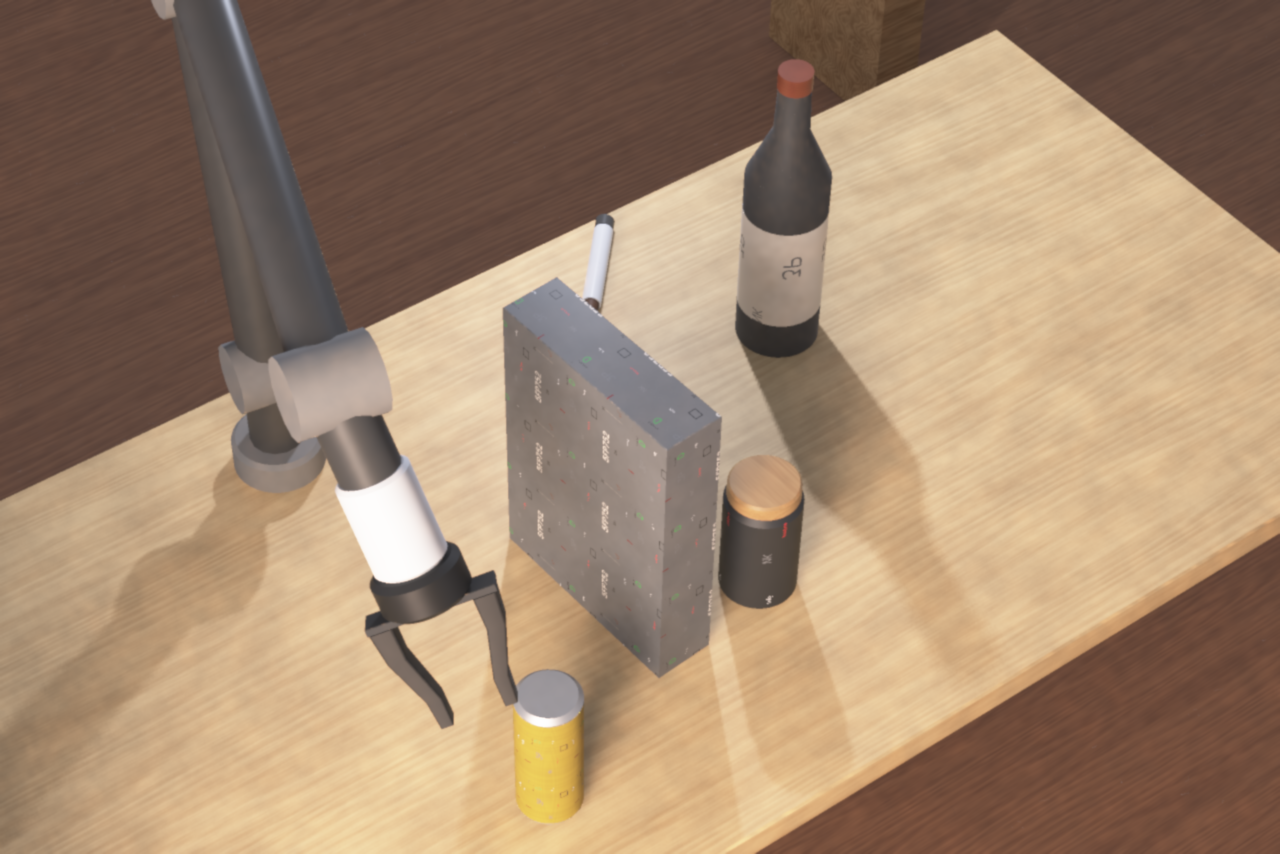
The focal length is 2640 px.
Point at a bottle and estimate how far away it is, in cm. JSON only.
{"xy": [784, 226], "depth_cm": 226.4}
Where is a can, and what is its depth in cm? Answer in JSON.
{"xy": [549, 746], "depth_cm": 195.6}
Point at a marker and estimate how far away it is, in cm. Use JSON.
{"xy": [598, 260], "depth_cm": 243.8}
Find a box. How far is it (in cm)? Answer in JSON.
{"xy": [610, 474], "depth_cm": 202.3}
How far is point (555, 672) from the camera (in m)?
1.967
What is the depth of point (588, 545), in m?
2.115
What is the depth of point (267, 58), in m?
3.630
